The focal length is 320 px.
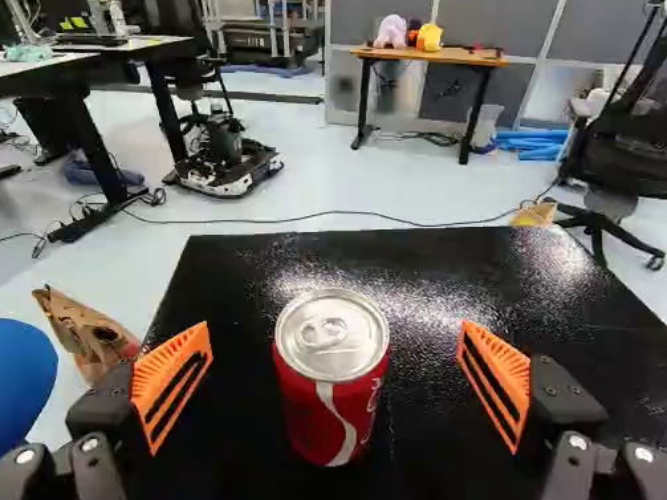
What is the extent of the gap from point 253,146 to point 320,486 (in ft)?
7.582

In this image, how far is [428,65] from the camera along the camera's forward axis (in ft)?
8.570

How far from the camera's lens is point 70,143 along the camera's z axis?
2.628m

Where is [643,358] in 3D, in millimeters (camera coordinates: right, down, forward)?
(258, 91, 257)

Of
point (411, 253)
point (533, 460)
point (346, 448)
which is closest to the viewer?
point (533, 460)

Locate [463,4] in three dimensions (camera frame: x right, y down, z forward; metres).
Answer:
(0.942, -1.779, 2.346)

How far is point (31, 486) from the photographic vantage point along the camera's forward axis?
0.089 metres

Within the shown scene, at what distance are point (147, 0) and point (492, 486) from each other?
8.371 feet

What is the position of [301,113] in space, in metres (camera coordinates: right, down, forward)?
(-0.340, -1.452, 3.428)

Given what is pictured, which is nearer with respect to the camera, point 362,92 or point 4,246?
point 4,246

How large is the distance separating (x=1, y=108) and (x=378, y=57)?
13.516 feet

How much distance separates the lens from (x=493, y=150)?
272.1cm

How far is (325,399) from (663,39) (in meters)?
1.751

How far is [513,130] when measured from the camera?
9.039 feet

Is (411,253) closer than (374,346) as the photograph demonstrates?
No

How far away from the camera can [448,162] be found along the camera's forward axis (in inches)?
99.86

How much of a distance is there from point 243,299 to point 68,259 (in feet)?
5.714

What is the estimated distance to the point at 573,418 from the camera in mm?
111

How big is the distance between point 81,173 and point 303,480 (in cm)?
263.5

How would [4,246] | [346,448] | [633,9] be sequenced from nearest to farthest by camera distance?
[346,448]
[4,246]
[633,9]

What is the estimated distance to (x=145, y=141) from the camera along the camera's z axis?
2762mm

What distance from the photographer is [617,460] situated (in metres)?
0.101

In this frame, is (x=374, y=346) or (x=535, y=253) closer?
(x=374, y=346)
